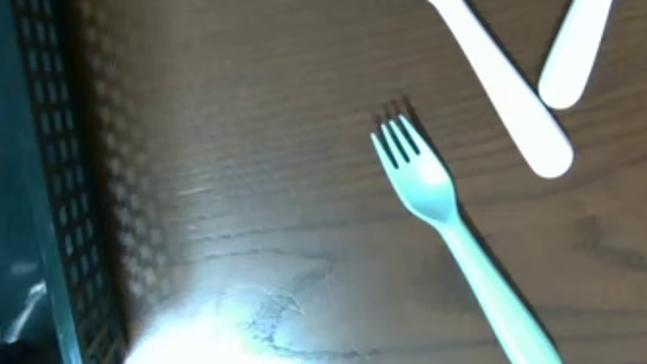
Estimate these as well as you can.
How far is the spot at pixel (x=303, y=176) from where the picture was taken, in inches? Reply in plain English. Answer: Relative to the camera, the spot at pixel (x=303, y=176) sits at a depth of 12 inches.
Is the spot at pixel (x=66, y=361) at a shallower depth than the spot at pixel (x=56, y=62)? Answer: yes
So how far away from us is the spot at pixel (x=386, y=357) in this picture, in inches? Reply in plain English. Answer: The distance from the camera to the spot at pixel (x=386, y=357) is 12 inches.
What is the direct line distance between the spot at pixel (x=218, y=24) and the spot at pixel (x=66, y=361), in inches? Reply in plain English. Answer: A straight line from the spot at pixel (x=218, y=24) to the spot at pixel (x=66, y=361) would be 6 inches long.
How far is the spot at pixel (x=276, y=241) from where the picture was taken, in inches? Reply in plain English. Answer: The z-distance from the camera to the spot at pixel (x=276, y=241) is 12 inches.
